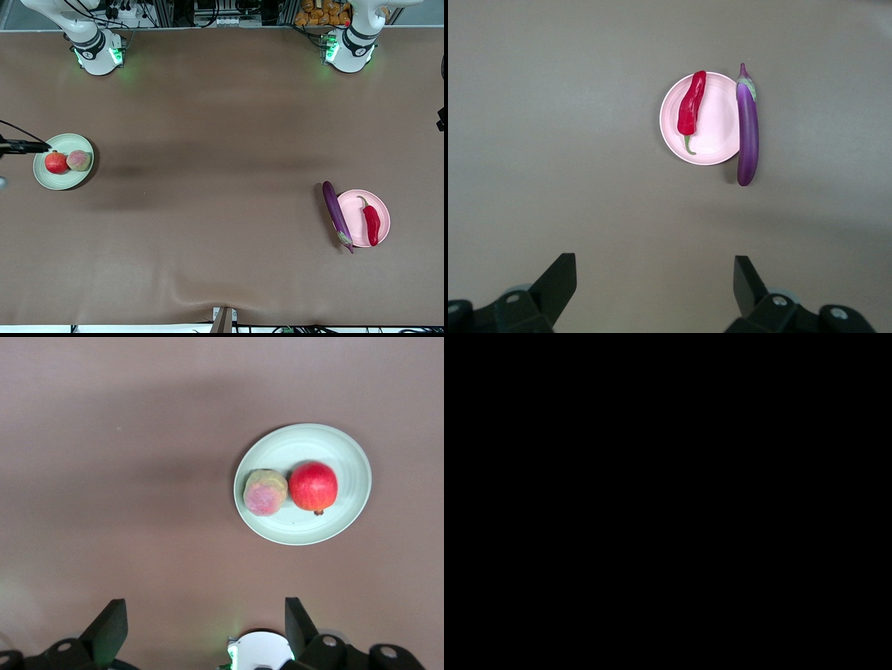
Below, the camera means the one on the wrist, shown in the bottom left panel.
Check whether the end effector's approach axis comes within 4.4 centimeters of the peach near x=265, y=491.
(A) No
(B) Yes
(A) No
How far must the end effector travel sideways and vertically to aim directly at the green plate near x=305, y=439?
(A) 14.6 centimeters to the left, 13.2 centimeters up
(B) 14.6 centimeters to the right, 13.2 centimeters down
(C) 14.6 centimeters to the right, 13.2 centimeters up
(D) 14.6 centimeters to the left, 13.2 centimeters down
(C) 14.6 centimeters to the right, 13.2 centimeters up
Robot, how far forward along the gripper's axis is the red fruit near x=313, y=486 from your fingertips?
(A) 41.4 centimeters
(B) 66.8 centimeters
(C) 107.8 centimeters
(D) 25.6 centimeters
(D) 25.6 centimeters
